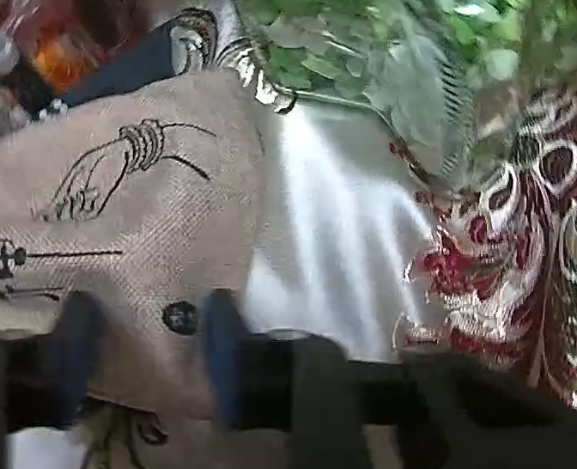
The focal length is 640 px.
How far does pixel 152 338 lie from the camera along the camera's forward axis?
0.136 m

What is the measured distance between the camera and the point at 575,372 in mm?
138

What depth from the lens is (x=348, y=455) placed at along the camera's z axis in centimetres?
6.9

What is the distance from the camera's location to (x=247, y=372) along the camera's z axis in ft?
0.328

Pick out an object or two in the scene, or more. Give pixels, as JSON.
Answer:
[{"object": "grey linen drawstring pouch", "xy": [88, 222]}]

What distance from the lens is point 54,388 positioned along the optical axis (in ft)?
0.293

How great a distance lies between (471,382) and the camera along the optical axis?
0.285 ft
